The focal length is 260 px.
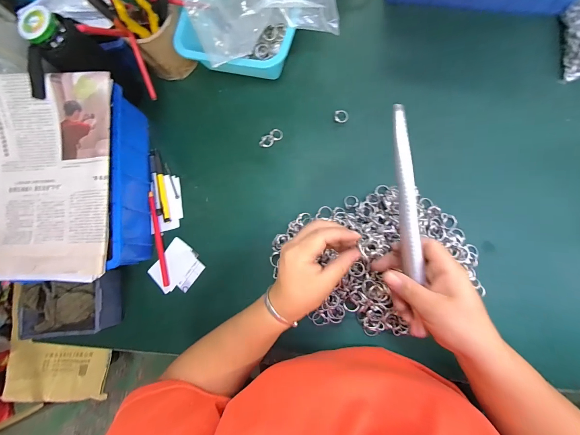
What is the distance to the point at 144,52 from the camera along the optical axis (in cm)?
42.7

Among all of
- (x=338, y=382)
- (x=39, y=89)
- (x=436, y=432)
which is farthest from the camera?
(x=39, y=89)

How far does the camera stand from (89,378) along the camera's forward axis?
110.8cm

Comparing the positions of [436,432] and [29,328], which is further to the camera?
[29,328]

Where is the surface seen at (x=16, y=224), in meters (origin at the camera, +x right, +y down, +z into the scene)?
(-0.410, 0.010, 0.393)

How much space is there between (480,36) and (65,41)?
0.623 metres

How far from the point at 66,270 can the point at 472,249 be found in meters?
0.566

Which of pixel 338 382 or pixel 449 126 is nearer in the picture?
pixel 338 382

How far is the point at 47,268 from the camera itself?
0.370 meters

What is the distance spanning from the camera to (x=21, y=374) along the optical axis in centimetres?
118.6

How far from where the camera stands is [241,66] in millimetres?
398

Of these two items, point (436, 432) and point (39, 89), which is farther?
point (39, 89)

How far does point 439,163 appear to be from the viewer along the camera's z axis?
44.1 cm

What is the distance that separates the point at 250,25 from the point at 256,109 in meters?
0.120

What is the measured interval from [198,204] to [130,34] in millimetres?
273

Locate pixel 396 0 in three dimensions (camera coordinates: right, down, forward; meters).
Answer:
(0.175, -0.357, 0.432)

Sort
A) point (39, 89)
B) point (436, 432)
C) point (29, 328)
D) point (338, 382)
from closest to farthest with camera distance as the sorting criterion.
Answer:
point (436, 432), point (338, 382), point (39, 89), point (29, 328)

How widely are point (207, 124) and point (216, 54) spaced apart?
0.118m

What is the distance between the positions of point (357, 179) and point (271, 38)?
0.952ft

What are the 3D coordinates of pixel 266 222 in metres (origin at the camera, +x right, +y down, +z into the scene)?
(-0.039, 0.009, 0.432)

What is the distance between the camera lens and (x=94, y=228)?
0.364 metres

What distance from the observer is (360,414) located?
0.247 m

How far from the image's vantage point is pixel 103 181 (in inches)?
14.34
